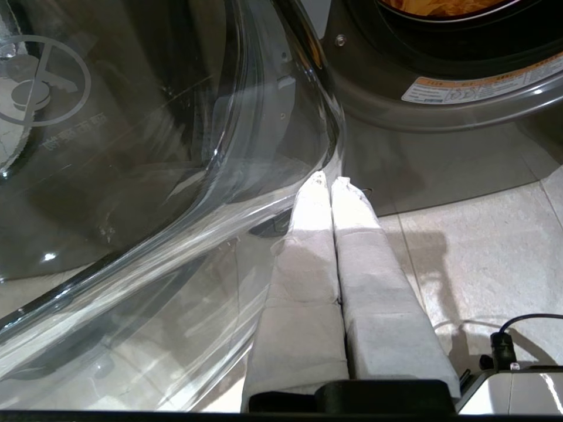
[INFO] depth at pixel (443, 313) (centimetres): 72.7
[INFO] pixel (543, 153) depth (centimetres): 69.3
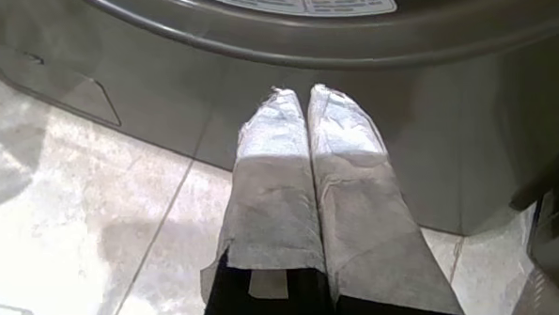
[INFO] depth at pixel (203, 55) (centimetres): 51.4
[INFO] pixel (488, 172) depth (centimetres): 57.8
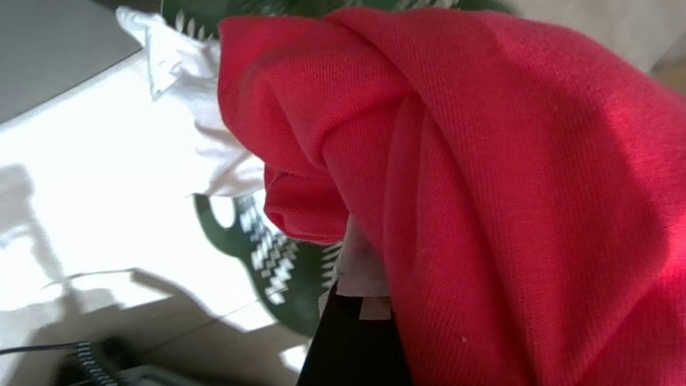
[INFO] depth at pixel (648, 51) (centimetres): 76.1
[INFO] pixel (191, 2) depth (centimetres): 46.3
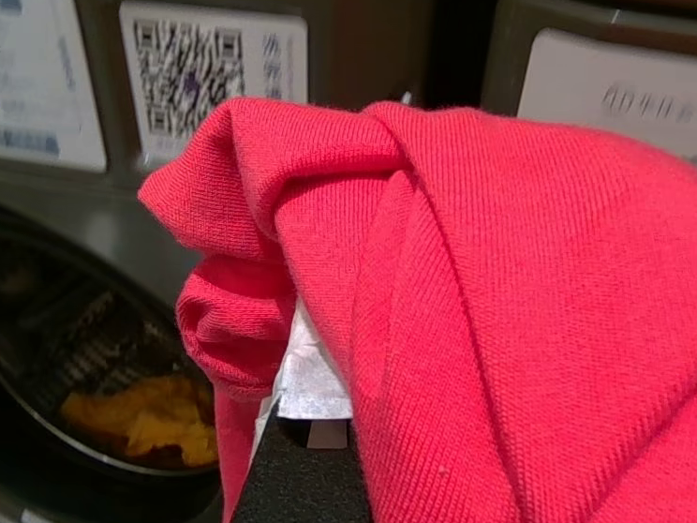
[INFO] depth at pixel (157, 385) (centimetres): 97.6
[INFO] pixel (276, 36) depth (centimetres): 30.4
